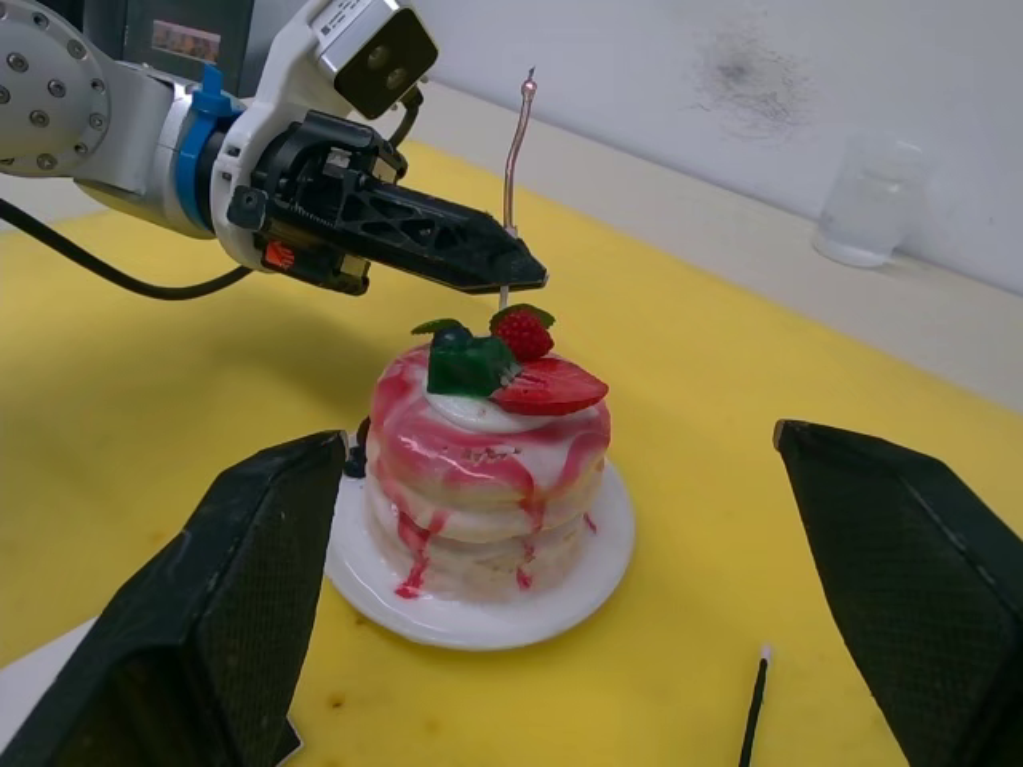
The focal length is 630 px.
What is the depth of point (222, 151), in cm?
22.3
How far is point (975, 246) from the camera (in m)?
0.548
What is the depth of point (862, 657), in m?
0.079
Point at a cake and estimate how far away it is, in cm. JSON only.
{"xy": [488, 438], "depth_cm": 18.1}
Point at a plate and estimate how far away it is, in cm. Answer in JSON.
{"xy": [360, 574], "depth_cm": 20.7}
